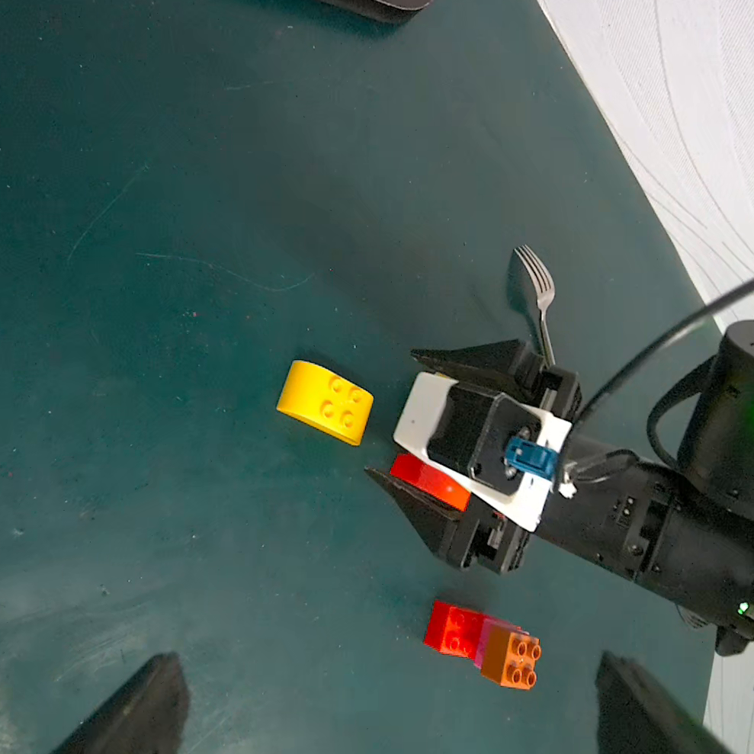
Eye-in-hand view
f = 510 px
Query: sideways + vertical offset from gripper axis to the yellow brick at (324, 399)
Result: left by 4.4 cm; down by 5.6 cm
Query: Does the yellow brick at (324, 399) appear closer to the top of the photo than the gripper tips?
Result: yes
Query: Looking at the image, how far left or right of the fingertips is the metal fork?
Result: right by 13.4 cm
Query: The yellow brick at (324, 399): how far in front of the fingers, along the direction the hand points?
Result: 22.1 cm
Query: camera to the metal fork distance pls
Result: 46.5 cm
